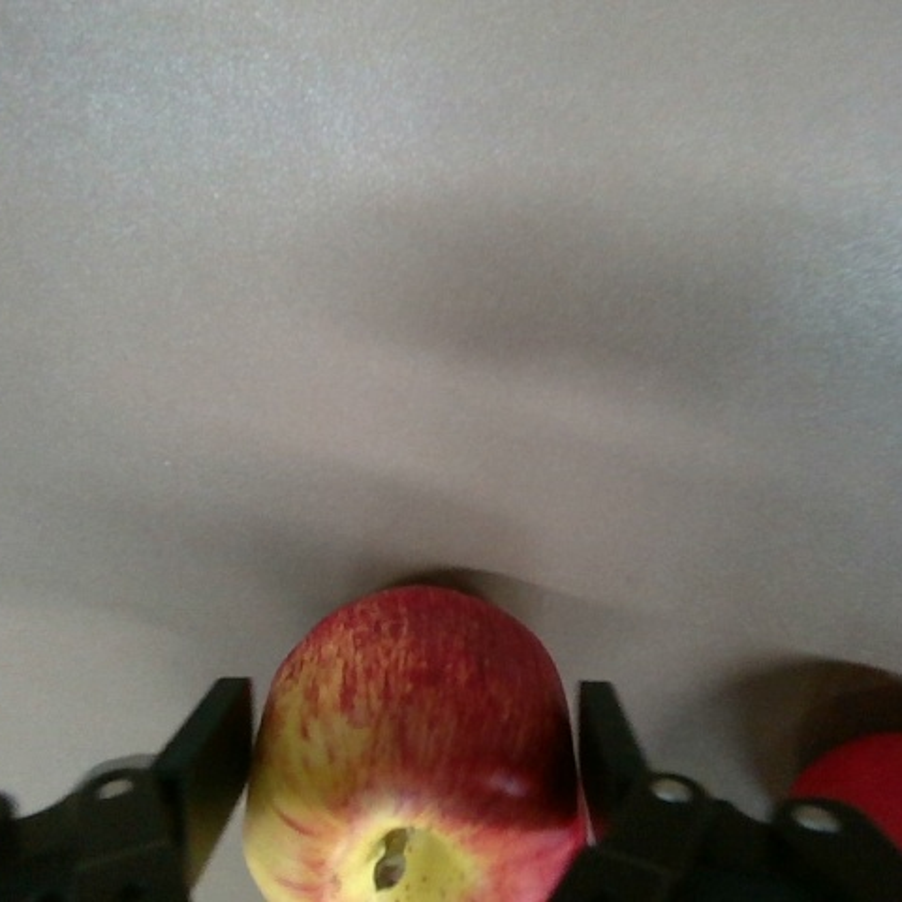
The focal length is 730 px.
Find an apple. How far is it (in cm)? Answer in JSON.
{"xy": [412, 778], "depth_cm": 12.8}
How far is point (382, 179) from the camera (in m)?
0.15
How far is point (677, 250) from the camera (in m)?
0.15
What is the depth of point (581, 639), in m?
0.19
